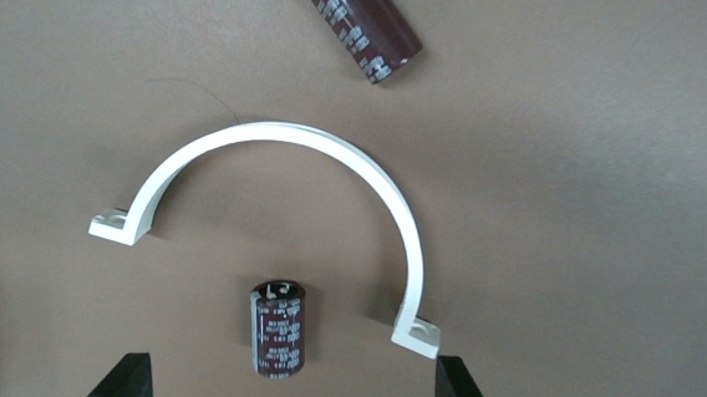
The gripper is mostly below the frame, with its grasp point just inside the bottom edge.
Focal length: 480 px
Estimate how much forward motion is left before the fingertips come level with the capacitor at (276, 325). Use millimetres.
92 mm ahead.
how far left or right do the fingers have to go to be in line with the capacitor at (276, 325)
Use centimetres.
Estimate: 1.5 cm to the left.
